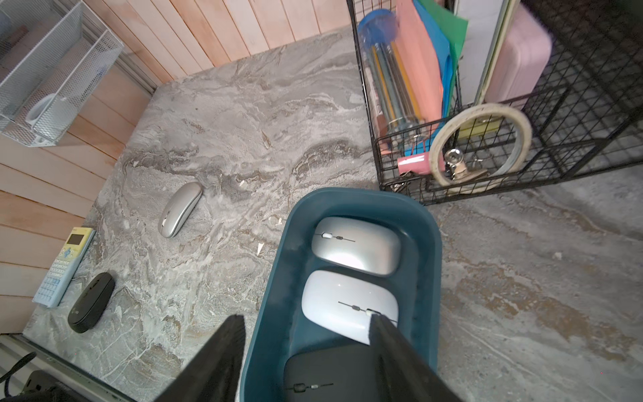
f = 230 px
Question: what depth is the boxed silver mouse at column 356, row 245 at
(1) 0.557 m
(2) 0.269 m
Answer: (2)

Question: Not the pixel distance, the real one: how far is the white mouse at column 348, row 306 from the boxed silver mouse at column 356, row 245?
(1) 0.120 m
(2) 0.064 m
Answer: (2)

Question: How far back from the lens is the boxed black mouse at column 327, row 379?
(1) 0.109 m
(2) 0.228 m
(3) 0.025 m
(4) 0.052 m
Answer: (2)

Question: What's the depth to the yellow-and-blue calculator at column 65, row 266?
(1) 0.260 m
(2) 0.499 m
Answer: (2)

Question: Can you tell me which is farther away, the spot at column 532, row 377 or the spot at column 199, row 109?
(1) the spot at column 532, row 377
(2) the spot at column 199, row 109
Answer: (2)

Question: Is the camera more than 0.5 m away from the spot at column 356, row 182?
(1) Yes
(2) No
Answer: (2)

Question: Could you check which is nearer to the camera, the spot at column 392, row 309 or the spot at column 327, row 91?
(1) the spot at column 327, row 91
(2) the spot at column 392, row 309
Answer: (2)

